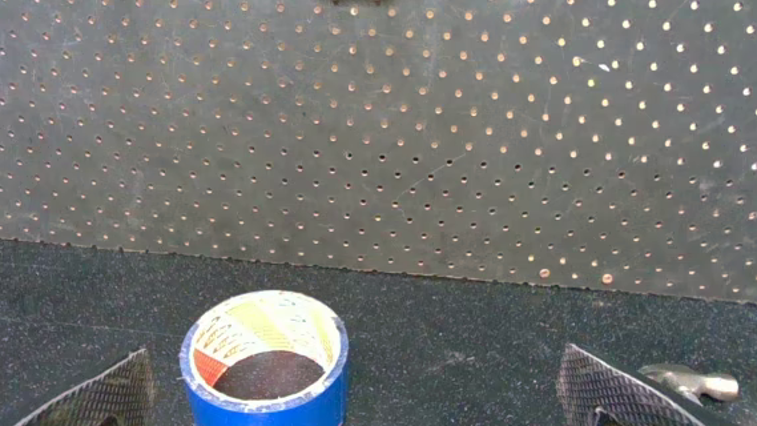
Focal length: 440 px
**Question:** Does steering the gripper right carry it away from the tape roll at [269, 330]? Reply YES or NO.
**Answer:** YES

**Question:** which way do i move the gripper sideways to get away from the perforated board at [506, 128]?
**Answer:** left

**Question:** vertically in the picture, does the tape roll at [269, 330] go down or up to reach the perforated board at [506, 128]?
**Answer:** up

